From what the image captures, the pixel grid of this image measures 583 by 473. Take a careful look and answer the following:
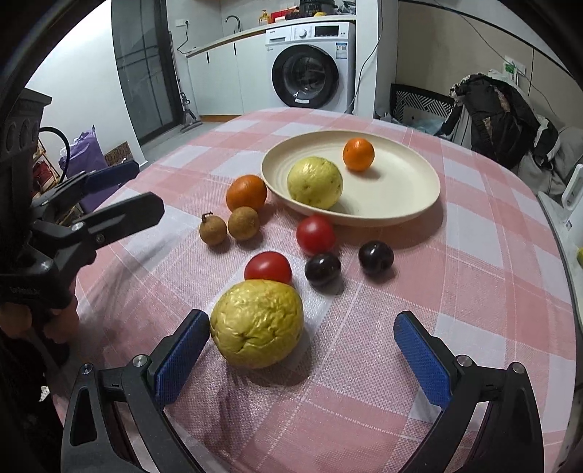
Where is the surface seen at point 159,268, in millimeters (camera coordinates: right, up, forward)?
(-130, -14, 175)

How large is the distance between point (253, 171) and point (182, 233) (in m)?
0.123

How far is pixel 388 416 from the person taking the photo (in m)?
0.095

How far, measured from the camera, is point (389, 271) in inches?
6.32

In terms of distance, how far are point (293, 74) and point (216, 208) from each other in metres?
1.529

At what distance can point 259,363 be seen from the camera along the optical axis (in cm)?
9.5

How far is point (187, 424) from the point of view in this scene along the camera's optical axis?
0.093 metres

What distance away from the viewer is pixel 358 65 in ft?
3.025

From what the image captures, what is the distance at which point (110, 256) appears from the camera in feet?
0.622

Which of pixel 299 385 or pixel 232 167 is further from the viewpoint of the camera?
pixel 232 167

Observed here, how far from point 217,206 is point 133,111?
2.420 metres

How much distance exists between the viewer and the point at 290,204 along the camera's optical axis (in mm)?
181

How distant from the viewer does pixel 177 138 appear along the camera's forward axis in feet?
6.142

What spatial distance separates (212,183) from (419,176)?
25.7 cm

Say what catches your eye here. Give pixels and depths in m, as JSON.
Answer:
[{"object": "wrinkled yellow fruit", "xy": [257, 324], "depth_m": 0.094}, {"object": "pale yellow guava", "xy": [315, 181], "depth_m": 0.170}, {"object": "cream plate", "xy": [407, 181], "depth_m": 0.229}]

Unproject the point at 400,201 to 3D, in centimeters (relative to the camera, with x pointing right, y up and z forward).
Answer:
(10.1, 5.2, 20.7)

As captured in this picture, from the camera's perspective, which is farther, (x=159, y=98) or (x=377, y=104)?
(x=159, y=98)
